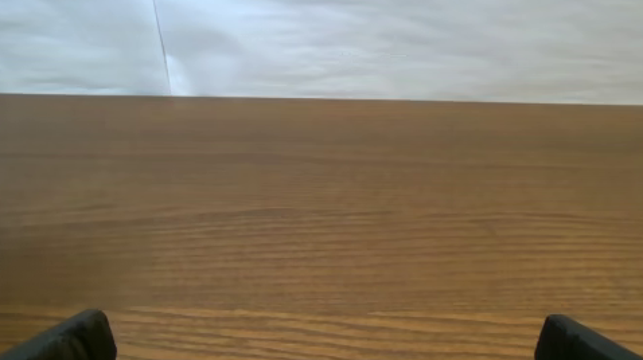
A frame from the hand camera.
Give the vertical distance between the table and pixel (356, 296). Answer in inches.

about 0.0 inches

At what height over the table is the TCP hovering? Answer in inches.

about 6.7 inches

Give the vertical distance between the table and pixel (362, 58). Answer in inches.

about 2.2 inches

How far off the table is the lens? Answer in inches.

about 9.9 inches

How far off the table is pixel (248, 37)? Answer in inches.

about 3.2 inches

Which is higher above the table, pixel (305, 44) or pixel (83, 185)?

pixel (305, 44)

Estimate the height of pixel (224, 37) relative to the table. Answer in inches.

about 3.2 inches

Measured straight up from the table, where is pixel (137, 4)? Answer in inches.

about 4.7 inches

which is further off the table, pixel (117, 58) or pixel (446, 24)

pixel (446, 24)

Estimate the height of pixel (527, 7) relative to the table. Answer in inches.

about 4.9 inches

